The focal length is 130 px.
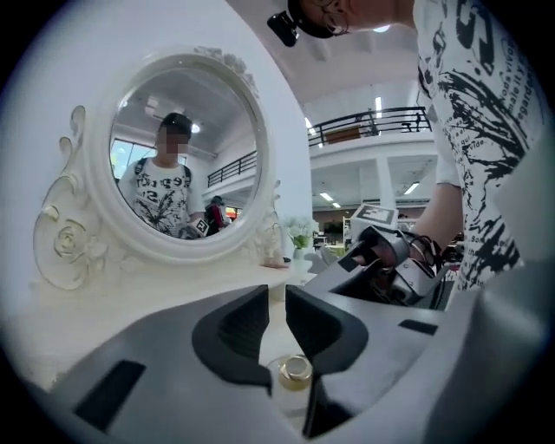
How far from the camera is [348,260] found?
0.136 meters

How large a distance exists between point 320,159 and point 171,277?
3086 millimetres

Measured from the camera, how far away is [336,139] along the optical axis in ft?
8.562

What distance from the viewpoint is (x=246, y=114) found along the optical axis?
435mm

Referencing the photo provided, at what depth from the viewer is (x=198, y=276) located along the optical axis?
24.8 cm

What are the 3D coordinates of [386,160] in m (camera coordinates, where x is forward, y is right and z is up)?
(1.910, 2.023, 1.152)

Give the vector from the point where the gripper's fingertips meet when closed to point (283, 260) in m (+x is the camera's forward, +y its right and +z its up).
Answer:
(0.328, 0.009, -0.078)

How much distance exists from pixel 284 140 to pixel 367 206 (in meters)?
0.616

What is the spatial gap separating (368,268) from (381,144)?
3045mm

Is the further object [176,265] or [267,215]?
[267,215]

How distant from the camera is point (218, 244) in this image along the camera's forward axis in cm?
28.2

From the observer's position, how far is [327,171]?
2.894 m

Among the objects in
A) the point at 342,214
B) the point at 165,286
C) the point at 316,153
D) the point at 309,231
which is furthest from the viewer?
the point at 342,214

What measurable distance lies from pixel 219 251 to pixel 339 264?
0.839 feet

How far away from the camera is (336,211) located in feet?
16.240

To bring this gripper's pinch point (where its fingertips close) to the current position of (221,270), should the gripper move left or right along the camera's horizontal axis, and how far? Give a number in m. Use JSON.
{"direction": "left", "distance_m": 0.149}

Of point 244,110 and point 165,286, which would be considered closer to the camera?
point 165,286

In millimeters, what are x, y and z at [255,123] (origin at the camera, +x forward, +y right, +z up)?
(450, -92, 397)

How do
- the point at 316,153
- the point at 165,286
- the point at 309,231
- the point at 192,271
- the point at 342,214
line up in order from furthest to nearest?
1. the point at 342,214
2. the point at 316,153
3. the point at 309,231
4. the point at 192,271
5. the point at 165,286

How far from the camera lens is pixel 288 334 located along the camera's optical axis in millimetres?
212

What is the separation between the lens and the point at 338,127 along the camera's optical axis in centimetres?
259.4

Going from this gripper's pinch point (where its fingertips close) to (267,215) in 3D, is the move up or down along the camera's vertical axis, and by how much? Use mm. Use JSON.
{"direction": "up", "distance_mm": 77}

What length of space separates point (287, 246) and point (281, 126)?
24.39 inches

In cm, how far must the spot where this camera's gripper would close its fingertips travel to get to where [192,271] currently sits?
23.3

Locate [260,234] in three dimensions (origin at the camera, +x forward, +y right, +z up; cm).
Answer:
(42.7, -5.8, -4.1)

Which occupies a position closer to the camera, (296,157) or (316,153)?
(296,157)

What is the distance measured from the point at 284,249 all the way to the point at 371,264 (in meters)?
0.425
